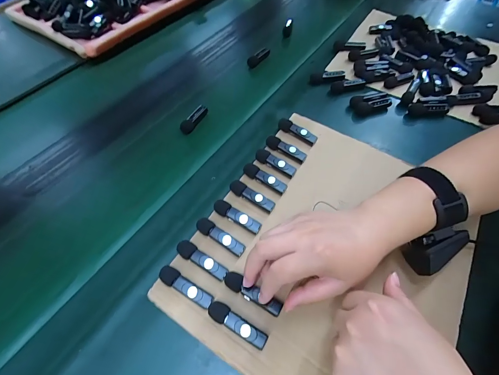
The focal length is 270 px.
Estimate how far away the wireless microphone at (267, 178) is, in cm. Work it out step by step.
Edge pixels: (244, 166), (285, 190)
Real size across the view ≈ 6.6 cm
Size in the image = √((285 − 244)² + (190 − 166)²) = 48 px
Distance = focal length × real size / size in the image = 270 × 6.6 / 48 = 37.1 cm
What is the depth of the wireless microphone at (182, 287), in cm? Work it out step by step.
Edge pixels: (160, 270), (211, 303)
Real size across the view ≈ 6.6 cm
Size in the image = √((211 − 160)² + (303 − 270)²) = 61 px
Distance = focal length × real size / size in the image = 270 × 6.6 / 61 = 29.2 cm
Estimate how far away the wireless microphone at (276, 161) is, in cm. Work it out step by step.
Edge pixels: (256, 152), (295, 172)
Real size across the view ≈ 6.3 cm
Size in the image = √((295 − 256)² + (172 − 152)²) = 44 px
Distance = focal length × real size / size in the image = 270 × 6.3 / 44 = 38.7 cm
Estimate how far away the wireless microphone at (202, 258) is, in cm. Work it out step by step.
Edge pixels: (178, 244), (226, 274)
Real size across the view ≈ 6.5 cm
Size in the image = √((226 − 178)² + (274 − 244)²) = 57 px
Distance = focal length × real size / size in the image = 270 × 6.5 / 57 = 30.8 cm
